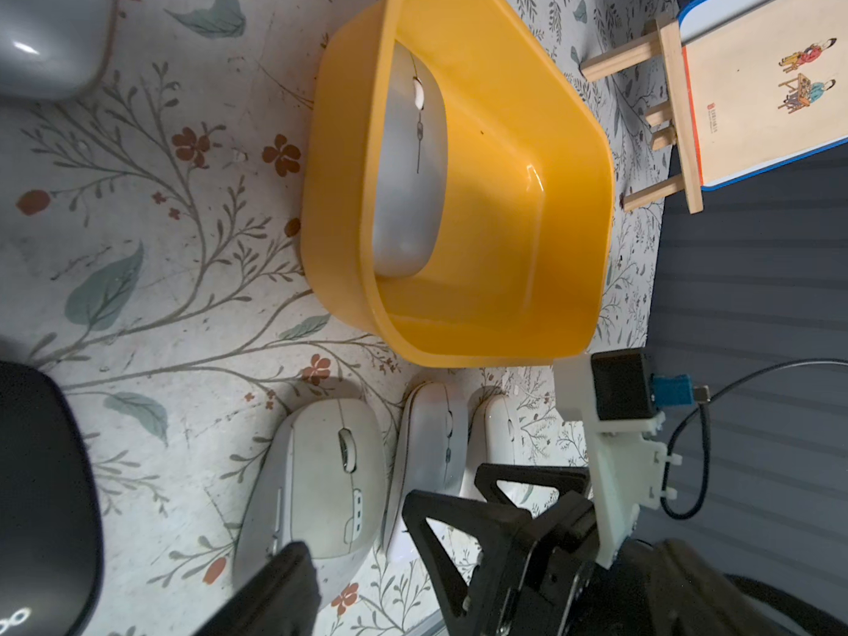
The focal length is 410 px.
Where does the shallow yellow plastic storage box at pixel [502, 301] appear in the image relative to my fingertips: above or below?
Above.

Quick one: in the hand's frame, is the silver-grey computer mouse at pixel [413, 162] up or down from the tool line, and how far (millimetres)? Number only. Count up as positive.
65

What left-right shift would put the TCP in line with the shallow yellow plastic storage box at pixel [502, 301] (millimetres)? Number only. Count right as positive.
19

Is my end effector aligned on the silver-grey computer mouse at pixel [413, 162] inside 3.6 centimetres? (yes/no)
No.

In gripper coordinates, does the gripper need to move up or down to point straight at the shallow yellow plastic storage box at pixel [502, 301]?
down

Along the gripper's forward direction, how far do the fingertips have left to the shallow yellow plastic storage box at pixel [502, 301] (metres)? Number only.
0.238

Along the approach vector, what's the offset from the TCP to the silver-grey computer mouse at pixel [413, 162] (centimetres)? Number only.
15.5

